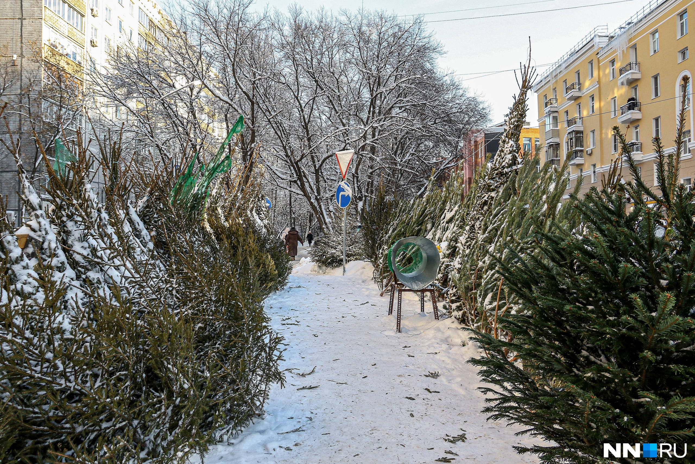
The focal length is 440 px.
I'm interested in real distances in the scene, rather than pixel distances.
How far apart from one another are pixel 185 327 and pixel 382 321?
4.15 m

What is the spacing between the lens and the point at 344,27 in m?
18.0

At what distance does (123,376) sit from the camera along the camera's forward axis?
2.02m

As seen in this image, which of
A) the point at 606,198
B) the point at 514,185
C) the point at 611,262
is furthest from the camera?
the point at 514,185

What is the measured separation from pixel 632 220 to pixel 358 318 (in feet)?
16.0

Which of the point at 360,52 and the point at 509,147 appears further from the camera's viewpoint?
the point at 360,52

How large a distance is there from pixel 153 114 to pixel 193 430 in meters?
16.0

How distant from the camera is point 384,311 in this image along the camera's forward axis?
6.81 m

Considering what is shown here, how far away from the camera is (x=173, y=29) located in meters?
15.0

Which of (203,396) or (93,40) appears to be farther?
(93,40)

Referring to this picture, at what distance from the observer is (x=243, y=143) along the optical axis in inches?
545

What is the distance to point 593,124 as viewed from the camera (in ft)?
108

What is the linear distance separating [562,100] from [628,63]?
1143 centimetres

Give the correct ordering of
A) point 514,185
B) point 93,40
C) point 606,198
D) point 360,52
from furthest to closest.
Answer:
point 93,40
point 360,52
point 514,185
point 606,198

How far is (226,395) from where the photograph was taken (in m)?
2.49

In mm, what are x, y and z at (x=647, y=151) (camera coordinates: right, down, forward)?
(18077, -4849, 26531)

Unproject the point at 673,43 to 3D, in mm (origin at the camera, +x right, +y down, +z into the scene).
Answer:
(17503, -10110, 23594)

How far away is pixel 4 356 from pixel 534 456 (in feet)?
8.63

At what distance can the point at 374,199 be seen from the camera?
11.9 meters

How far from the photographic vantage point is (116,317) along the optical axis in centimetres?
192

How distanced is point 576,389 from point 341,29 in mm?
18546

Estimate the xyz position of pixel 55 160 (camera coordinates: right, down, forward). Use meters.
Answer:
(-1.95, -0.48, 2.93)

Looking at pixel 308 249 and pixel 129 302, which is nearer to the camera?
pixel 129 302
